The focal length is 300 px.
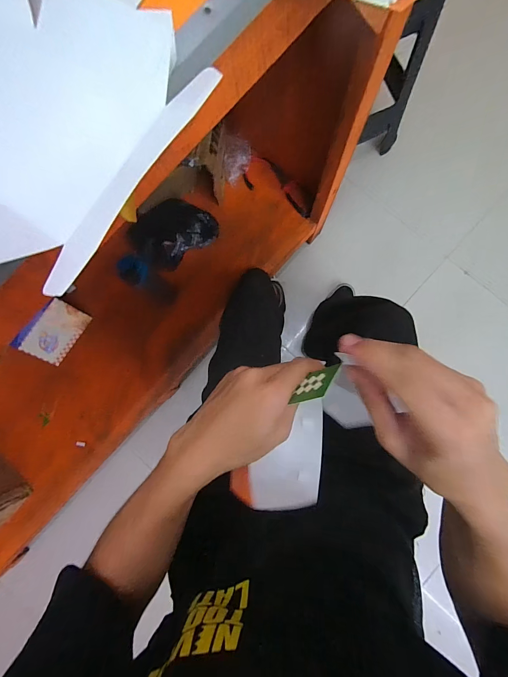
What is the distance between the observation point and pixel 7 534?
87.9 centimetres

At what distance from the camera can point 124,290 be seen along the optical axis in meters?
0.921

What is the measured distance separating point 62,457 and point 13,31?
97.9cm

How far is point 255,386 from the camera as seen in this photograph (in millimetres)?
245

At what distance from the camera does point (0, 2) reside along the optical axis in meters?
0.202

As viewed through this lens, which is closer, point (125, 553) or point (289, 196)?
point (125, 553)

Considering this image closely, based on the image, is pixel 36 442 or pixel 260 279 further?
pixel 36 442

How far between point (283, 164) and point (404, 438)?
868 millimetres

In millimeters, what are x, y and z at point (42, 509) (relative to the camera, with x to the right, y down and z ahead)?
(-617, 498, 888)

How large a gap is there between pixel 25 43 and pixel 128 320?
0.749 meters

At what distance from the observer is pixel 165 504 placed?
0.854 ft

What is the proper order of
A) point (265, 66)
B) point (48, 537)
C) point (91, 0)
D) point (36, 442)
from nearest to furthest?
point (91, 0) → point (265, 66) → point (36, 442) → point (48, 537)

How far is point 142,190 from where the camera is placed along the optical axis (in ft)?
0.804

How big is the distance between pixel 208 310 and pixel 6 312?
684 millimetres

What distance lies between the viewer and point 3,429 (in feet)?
3.018

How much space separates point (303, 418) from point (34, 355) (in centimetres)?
86.7

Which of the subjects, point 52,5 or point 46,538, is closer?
point 52,5

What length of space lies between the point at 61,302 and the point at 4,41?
79.7 centimetres

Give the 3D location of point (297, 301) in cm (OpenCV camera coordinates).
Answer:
(17.2, -14.6, 120.5)

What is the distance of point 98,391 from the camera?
921 mm

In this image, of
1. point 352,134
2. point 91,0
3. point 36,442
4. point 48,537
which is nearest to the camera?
point 91,0

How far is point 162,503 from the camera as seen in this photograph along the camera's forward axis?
0.262 m

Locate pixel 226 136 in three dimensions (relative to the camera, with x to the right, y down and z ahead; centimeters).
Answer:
(-7.9, -58.1, 87.5)
